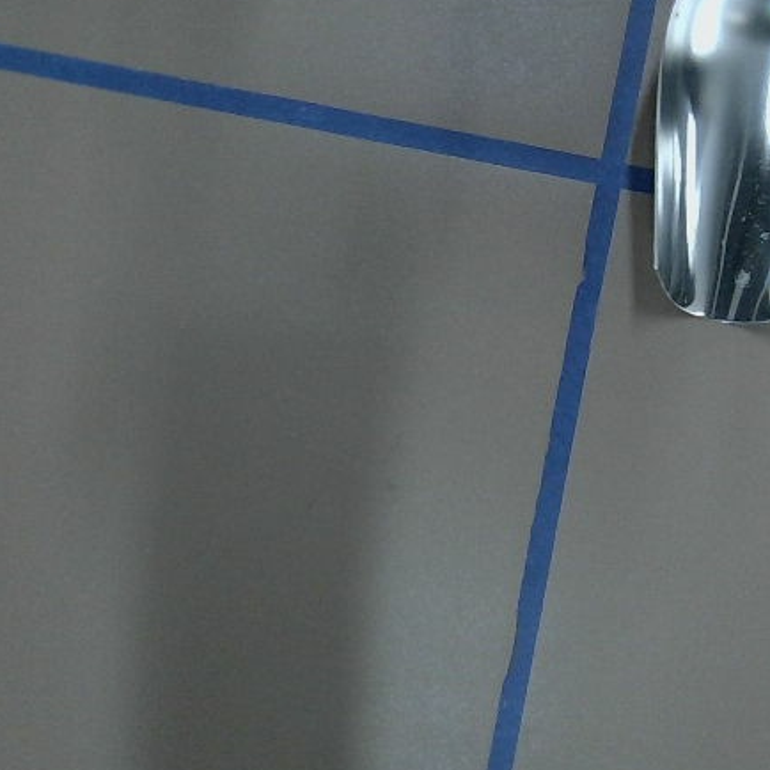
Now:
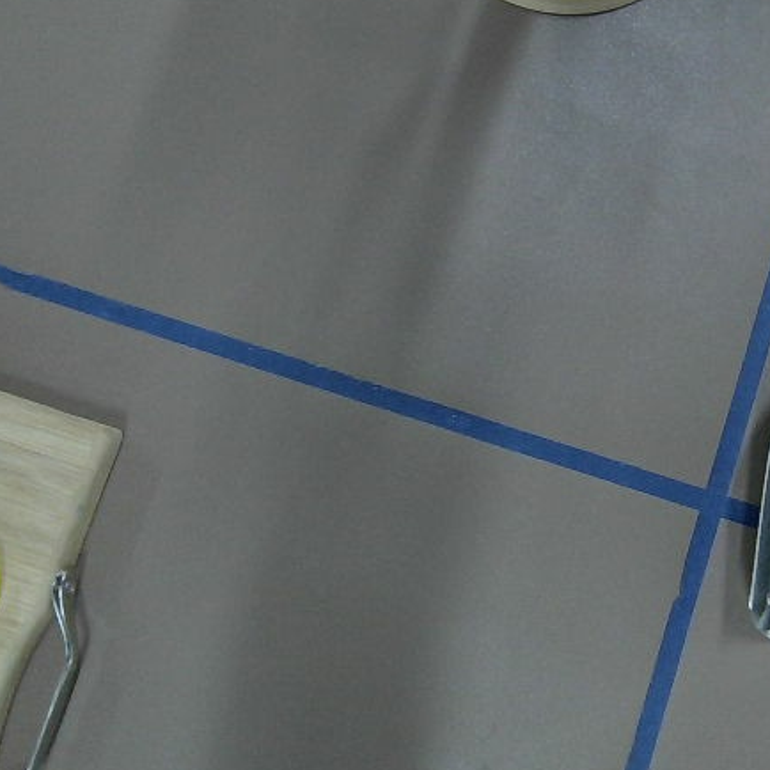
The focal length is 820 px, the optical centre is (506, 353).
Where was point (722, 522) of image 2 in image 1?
[623, 193]
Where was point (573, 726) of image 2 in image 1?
[483, 432]
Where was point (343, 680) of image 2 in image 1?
[225, 415]
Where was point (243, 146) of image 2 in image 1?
out of view
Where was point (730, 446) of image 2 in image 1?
[625, 108]
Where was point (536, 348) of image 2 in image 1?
[390, 20]
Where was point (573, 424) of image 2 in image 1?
[444, 104]
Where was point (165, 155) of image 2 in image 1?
out of view
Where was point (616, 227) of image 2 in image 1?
out of view
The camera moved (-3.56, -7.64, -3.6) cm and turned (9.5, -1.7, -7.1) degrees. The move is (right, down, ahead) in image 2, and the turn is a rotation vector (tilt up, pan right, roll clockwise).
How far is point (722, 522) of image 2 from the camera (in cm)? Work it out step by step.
Same point in image 1: (623, 193)
Lens distortion: small
With the camera's turn undone = (623, 193) rotated by (-9.5, 1.7, 7.1) degrees = (656, 347)
Shift in y = 347 - 522 = -175 px
Pixels from centre = 347 - 353 = -6 px
Depth = (focal length * move down - pixels from centre * move ahead) / shift = (820 * (-7.64) - (-6) * (-3.6)) / (-175) = (-6264.8 - 21.6) / (-175) = -6286.4 / (-175) = 35.9 cm
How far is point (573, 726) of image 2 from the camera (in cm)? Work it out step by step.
Same point in image 1: (483, 432)
Lens distortion: small
With the camera's turn undone = (483, 432) rotated by (-9.5, 1.7, 7.1) degrees = (489, 570)
Shift in y = 570 - 726 = -156 px
Pixels from centre = 570 - 353 = 217 px
Depth = (focal length * move down - pixels from centre * move ahead) / shift = (820 * (-7.64) - 217 * (-3.6)) / (-156) = (-6264.8 - (-781.2)) / (-156) = -5483.6 / (-156) = 35.2 cm
